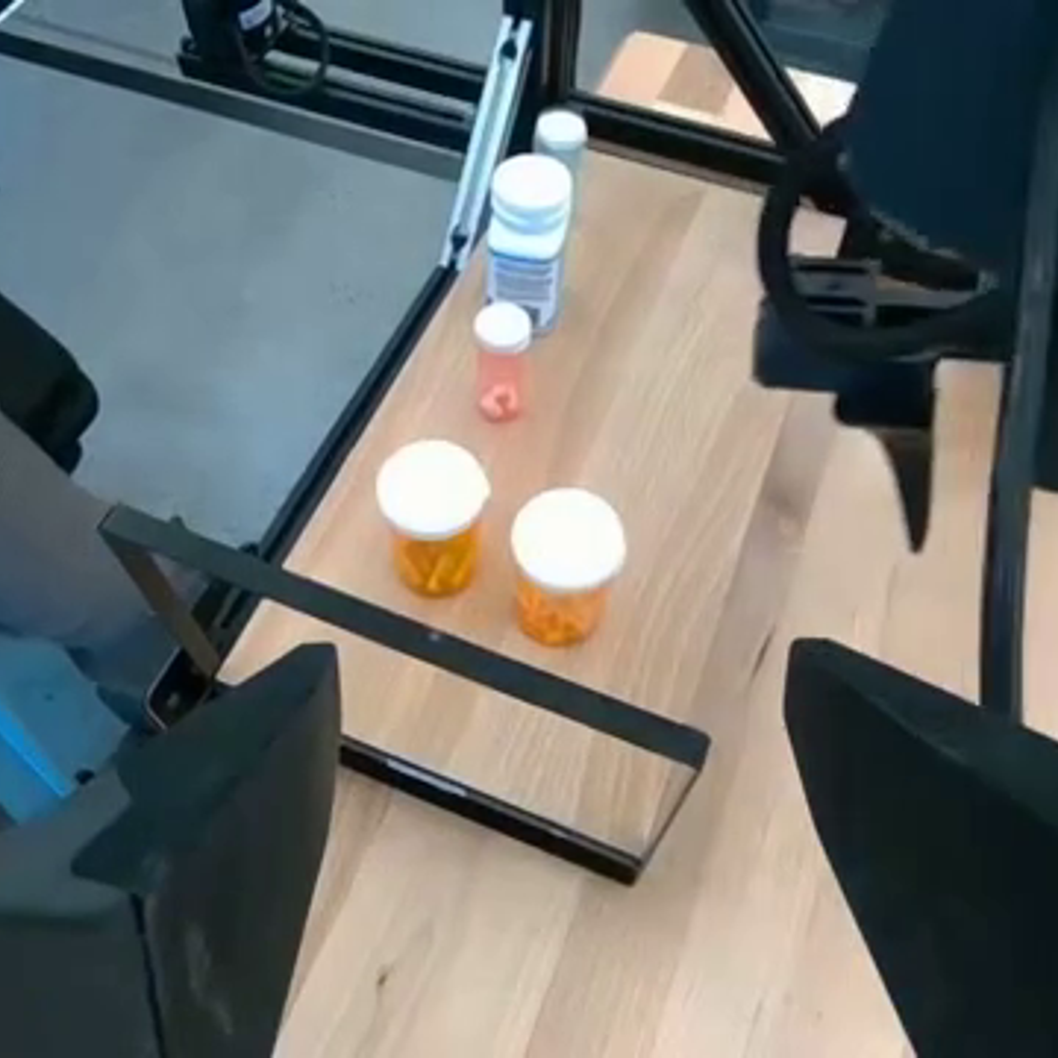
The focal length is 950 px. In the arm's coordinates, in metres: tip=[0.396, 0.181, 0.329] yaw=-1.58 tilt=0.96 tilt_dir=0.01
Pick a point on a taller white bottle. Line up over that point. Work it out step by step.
Taller white bottle: pixel (524, 230)
Spot straight below the gripper: (538, 1023)
Error right in the picture ≈ -0.003 m
Error up in the picture ≈ 0.332 m
Picture right, in the arm's axes = (cos(yaw), sin(yaw)) = (cos(-1.58), sin(-1.58)) = (-0.009, -1.000)
Picture up, in the arm's axes = (-sin(yaw), cos(yaw)) = (1.000, -0.009)
Move = error right × picture right + error up × picture up = -0.003 × (-0.009, -1.000) + 0.332 × (1.000, -0.009) = (0.332, 0.000) m
Goal = tip + move = (0.396, 0.181) + (0.332, 0.000) = (0.728, 0.181) m
Distance to move = √(0.332² + 0.000²) = 0.332 m
Lined up before the move (within 0.02 m)? 0.332 ≥ 0.02, so no
